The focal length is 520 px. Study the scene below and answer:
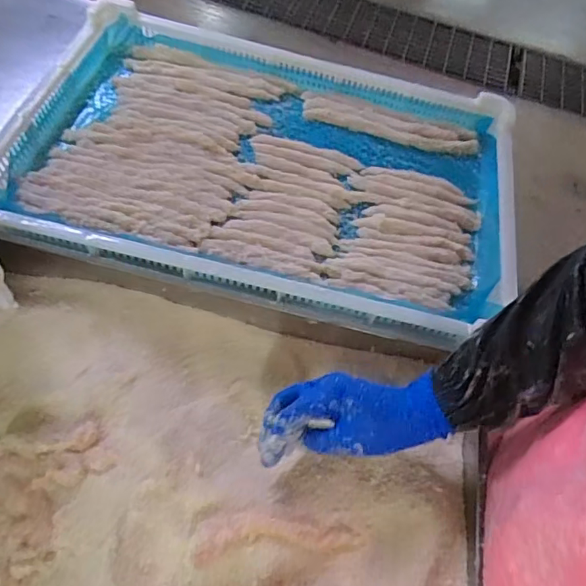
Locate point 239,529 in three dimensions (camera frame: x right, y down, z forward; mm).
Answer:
(-44, 195, 427)

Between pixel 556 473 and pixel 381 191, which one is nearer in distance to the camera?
pixel 556 473

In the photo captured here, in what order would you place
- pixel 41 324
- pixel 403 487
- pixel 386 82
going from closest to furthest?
pixel 403 487 → pixel 41 324 → pixel 386 82

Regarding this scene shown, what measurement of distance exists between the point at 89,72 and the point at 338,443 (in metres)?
0.597

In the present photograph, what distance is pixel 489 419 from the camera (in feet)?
1.372

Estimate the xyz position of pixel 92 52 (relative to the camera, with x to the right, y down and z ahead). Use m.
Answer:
(-0.274, -0.330, 0.722)

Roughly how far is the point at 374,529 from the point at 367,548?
18 mm

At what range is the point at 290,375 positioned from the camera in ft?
1.833

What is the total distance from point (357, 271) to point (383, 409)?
7.16 inches

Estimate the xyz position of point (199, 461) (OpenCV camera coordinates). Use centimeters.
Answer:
(-8.6, 15.5, 47.9)

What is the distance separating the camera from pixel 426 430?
42.9 cm

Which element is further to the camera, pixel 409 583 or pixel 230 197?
pixel 230 197

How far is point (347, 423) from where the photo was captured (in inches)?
16.72

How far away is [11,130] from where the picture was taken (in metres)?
0.594

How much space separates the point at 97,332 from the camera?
0.535 m

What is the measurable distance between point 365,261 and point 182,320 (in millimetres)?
210

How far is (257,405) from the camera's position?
550mm

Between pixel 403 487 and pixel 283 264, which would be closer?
pixel 403 487

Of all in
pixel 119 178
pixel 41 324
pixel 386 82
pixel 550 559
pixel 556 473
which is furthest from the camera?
pixel 386 82

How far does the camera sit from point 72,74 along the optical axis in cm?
68.9

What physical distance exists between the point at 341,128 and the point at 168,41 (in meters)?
0.269

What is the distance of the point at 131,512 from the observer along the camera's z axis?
17.43 inches

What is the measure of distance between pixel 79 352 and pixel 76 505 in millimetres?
146
